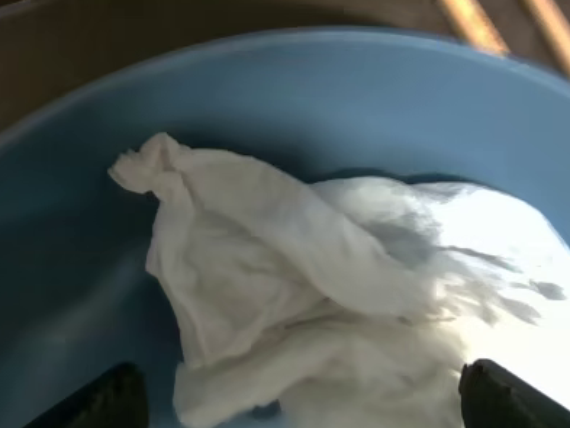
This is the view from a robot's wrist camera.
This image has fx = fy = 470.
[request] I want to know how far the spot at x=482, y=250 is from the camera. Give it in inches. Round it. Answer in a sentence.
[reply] In this image, the depth of the spot at x=482, y=250 is roughly 4 inches.
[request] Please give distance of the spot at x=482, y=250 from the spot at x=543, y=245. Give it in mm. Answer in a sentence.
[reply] In the real scene, the spot at x=482, y=250 and the spot at x=543, y=245 are separated by 15 millimetres, point to point.
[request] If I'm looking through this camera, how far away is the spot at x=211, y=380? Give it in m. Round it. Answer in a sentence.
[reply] The range from the camera to the spot at x=211, y=380 is 0.10 metres.
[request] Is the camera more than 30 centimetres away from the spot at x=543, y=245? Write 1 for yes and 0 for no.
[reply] 0
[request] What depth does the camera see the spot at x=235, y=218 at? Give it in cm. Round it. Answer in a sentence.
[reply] The distance between the lens and the spot at x=235, y=218 is 11 centimetres.
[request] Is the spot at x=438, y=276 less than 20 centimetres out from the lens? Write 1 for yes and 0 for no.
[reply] 1
